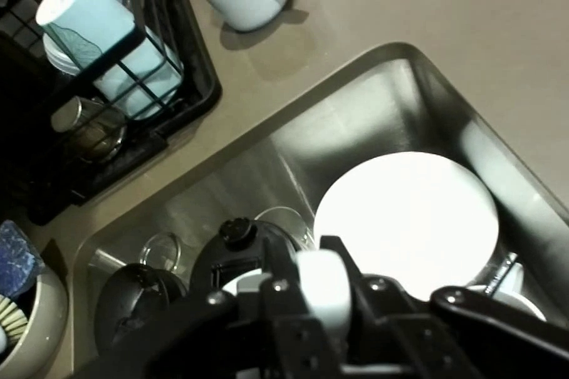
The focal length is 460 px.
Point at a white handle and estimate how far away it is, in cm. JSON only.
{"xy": [324, 289], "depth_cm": 13.4}
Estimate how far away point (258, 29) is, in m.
0.50
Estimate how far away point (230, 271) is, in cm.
35.0
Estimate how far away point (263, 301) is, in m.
0.12
